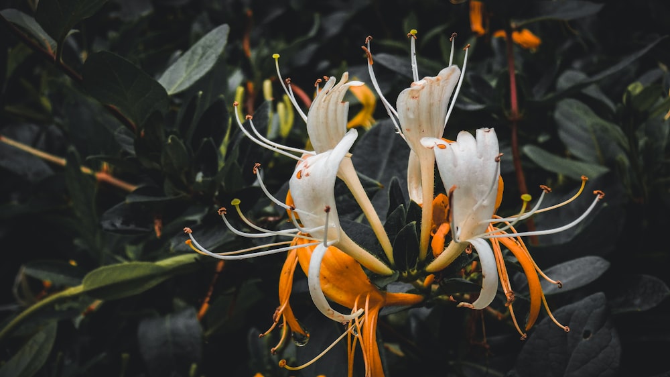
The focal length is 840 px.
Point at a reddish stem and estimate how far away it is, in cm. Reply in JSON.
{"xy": [514, 130], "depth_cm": 22.1}
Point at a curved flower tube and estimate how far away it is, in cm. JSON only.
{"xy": [421, 124], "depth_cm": 15.7}
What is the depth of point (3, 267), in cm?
28.4
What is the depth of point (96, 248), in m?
0.234
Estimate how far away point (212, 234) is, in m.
0.197
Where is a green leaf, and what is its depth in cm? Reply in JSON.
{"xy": [134, 276], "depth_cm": 19.9}
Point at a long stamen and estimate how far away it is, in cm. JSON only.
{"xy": [245, 255], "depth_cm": 16.4}
